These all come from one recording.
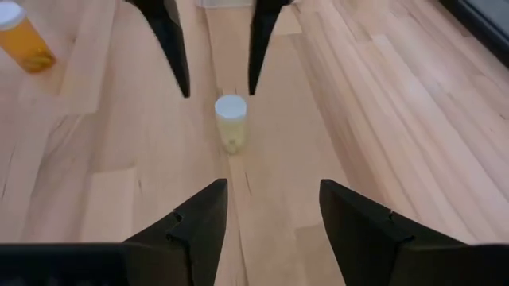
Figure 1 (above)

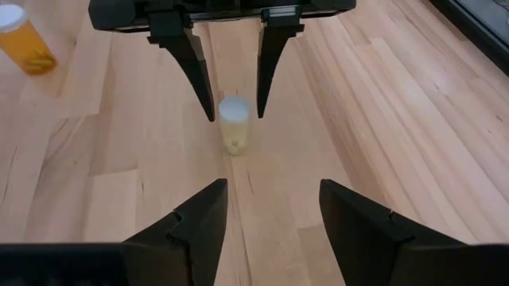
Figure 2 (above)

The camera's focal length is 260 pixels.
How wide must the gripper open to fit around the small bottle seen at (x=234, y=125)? 27mm, roughly.
